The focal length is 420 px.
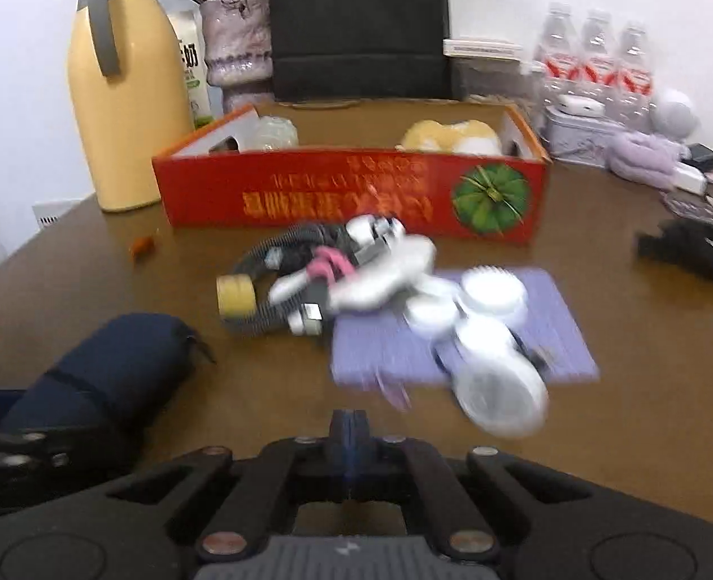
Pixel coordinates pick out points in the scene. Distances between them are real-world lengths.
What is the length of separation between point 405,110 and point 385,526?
17.83 inches

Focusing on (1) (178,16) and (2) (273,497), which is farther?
(1) (178,16)

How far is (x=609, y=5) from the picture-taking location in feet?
1.448

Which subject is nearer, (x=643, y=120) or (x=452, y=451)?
(x=452, y=451)

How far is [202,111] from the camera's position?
588 millimetres

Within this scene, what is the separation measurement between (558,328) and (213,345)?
0.201 metres

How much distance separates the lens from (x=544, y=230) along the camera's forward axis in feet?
1.085

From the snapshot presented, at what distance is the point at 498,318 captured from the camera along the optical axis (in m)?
0.223

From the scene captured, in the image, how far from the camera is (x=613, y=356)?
208 mm

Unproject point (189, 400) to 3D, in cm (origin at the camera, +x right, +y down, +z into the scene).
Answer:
(-8.7, 5.6, 20.1)

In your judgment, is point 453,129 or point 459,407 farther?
point 453,129

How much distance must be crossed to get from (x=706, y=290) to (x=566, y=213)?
152 millimetres

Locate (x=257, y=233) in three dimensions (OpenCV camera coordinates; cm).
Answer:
(-8.2, -4.8, 34.4)

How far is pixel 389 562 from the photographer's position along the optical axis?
5.0 cm

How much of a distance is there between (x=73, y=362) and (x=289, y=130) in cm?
35.8

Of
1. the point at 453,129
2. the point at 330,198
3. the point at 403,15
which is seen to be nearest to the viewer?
the point at 330,198

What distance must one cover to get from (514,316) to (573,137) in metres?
0.380

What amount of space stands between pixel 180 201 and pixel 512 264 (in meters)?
0.284

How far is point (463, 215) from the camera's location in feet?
1.007

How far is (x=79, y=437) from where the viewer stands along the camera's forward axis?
13.2 centimetres

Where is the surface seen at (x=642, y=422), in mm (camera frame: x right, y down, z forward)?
(145, 64, 170)

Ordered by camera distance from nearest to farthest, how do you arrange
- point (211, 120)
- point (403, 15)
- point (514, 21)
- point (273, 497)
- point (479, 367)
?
point (273, 497), point (479, 367), point (403, 15), point (514, 21), point (211, 120)

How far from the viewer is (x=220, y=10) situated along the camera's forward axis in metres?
0.499
